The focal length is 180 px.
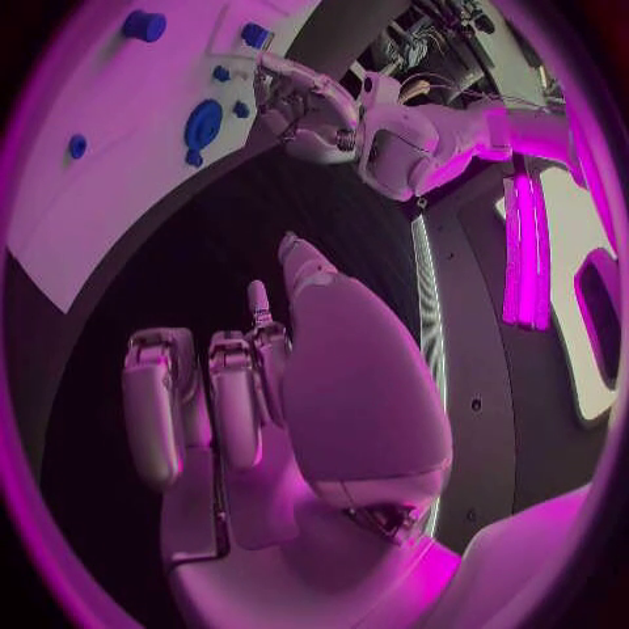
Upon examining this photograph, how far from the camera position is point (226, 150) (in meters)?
0.257

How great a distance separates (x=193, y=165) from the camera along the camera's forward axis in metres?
0.189

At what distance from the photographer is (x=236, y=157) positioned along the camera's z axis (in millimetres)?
330

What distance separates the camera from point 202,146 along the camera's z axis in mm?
173

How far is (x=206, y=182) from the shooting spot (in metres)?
0.287

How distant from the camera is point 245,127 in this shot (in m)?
0.255

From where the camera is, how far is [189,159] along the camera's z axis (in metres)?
0.179

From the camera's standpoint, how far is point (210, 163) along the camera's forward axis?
0.241m

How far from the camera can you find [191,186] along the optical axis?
0.815ft
